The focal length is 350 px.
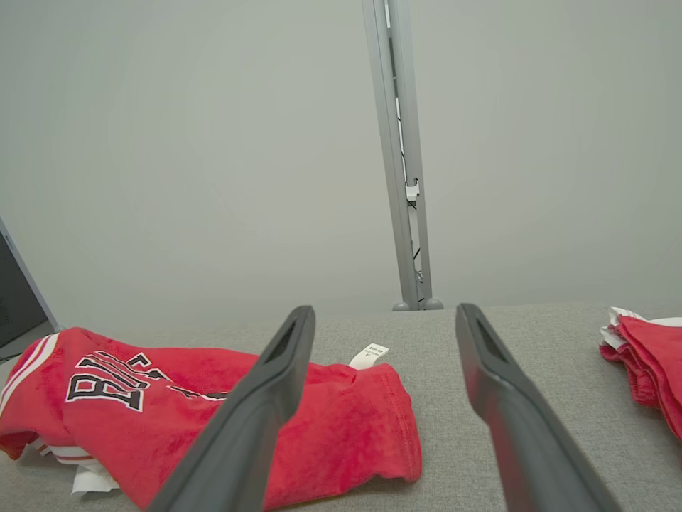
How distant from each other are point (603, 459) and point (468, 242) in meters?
0.507

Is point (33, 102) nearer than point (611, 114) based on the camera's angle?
No

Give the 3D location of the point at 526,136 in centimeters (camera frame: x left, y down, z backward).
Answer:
(-32.5, -21.1, -58.6)

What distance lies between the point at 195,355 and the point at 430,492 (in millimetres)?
246

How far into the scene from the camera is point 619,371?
10.68 inches

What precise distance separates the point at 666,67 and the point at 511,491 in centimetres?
73.7

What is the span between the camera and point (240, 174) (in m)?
0.734

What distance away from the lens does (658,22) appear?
47.6 cm

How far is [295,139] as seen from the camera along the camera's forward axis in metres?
0.684

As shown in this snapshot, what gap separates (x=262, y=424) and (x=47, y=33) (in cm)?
98.9

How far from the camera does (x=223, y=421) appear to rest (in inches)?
2.73

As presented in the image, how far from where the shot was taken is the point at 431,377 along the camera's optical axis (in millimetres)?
311

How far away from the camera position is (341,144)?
666 millimetres

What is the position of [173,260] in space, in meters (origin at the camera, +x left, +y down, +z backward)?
(0.383, 0.011, -0.845)

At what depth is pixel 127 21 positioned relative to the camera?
26.78 inches

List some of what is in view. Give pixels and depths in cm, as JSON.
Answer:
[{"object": "garment", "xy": [175, 398], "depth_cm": 28.5}]

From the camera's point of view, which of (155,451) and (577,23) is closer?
(155,451)

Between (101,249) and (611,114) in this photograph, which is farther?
(101,249)
